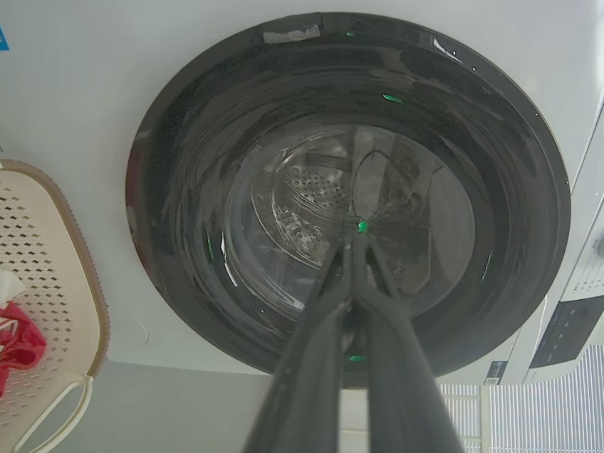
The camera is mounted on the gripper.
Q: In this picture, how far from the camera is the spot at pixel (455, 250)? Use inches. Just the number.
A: 16.5
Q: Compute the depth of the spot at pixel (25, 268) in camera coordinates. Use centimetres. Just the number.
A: 51.4
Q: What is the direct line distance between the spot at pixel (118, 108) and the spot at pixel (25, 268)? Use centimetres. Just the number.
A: 27.2
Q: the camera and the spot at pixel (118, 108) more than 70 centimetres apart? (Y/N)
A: N
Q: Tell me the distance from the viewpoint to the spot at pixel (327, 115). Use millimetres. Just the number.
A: 352
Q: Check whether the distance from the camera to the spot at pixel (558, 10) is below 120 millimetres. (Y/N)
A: N
